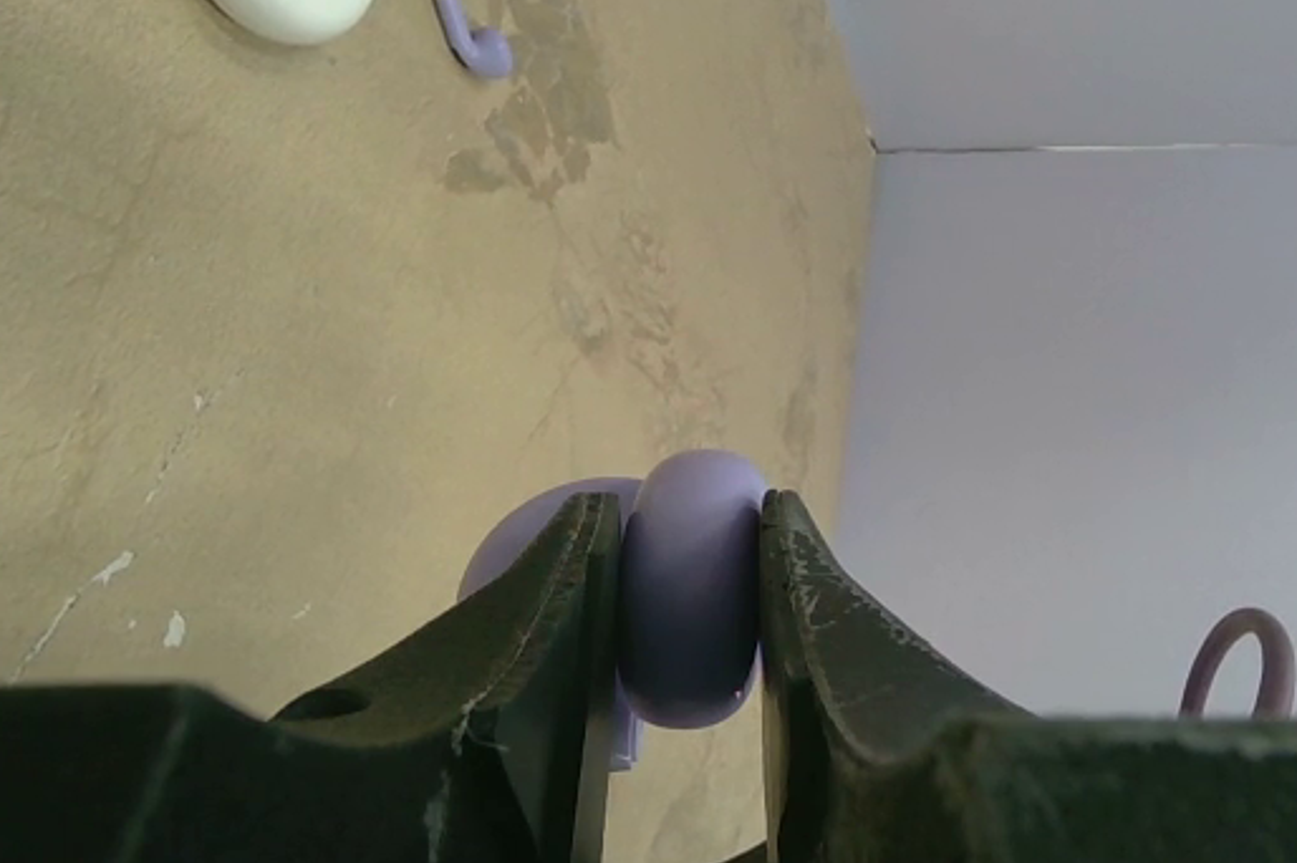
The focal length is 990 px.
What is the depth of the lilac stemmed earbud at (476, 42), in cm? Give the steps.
Physical span ≈ 2.8 cm
Endpoints: (435, 6), (509, 72)
Apparent span = √((509 - 435)² + (72 - 6)²) = 99 px
Depth = focal length × physical span / apparent span = 990 × 2.8 / 99 = 28.0 cm
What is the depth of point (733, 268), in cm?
54.0
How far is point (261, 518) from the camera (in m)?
0.227
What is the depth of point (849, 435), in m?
0.847
